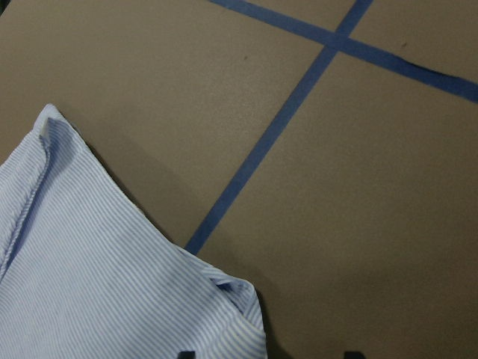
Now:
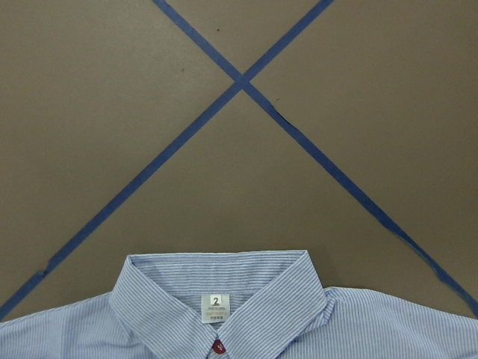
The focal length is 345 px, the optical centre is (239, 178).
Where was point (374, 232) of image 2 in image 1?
out of view
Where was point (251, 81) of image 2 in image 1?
[351, 36]
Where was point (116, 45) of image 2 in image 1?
[160, 59]
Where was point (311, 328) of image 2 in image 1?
out of view
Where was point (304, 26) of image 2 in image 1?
out of view
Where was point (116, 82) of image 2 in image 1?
[164, 101]
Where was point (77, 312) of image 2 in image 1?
out of view
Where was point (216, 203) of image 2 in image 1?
[337, 238]
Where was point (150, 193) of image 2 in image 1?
[225, 240]
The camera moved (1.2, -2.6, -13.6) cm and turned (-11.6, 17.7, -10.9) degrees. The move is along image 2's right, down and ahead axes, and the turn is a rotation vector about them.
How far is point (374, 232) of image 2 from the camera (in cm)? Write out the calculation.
In image 1: out of view, so can't triangulate
Depth ≈ 31.4 cm
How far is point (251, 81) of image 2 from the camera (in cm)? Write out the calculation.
In image 1: (351, 36)
Lens distortion: small
Without the rotation = (351, 36) rotated by (11.6, -17.7, 10.9) degrees = (279, -26)
Shift in y = -26 - 81 = -107 px
Pixels from centre = -26 - 178 = -204 px
Depth = (focal length · move down - pixels from centre · move ahead) / shift = (345 · (-2.6) - (-204) · (-13.6)) / (-107) = (-897 - 2774.4) / (-107) = -3671.4 / (-107) = 34.3 cm
